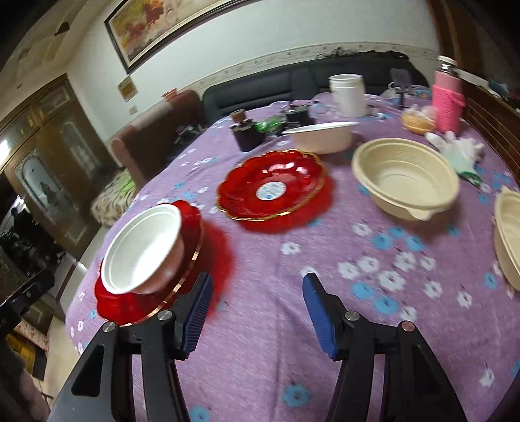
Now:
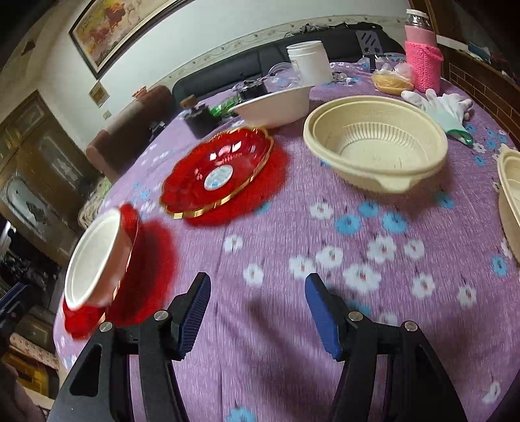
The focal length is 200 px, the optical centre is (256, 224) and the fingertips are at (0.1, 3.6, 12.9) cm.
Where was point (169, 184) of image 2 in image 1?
[223, 190]
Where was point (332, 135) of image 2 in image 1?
[372, 168]
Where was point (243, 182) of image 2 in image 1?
[298, 199]
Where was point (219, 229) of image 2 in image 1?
[276, 235]
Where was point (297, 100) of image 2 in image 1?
[344, 134]
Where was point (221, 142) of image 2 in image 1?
[273, 159]
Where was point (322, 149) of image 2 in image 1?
[368, 181]
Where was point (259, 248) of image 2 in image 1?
[313, 254]
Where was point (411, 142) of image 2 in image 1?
[432, 182]
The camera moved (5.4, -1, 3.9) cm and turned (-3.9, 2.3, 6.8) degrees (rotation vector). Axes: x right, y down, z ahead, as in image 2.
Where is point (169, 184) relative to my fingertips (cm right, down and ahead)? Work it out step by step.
In image 1: (223, 190)
Lens distortion: too large to triangulate
Depth: about 26.2 cm
Right of the camera: about -12.5 cm
Down from the camera: about -5.7 cm
Offset = (right, down, depth) - fingertips = (-12.5, -5.7, 26.2) - (0.1, 3.6, 12.9) = (-12.6, -9.3, 13.3) cm
Would closing now pinch that exact spot? no
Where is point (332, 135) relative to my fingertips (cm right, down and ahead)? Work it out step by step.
In image 1: (372, 168)
Lens distortion: too large to triangulate
Depth: about 19.9 cm
Right of the camera: about 8.6 cm
Down from the camera: about -10.1 cm
Offset = (right, down, depth) - fingertips = (8.6, -10.1, 19.9) - (0.1, 3.6, 12.9) = (8.5, -13.7, 7.0) cm
Would closing now pinch that exact spot? no
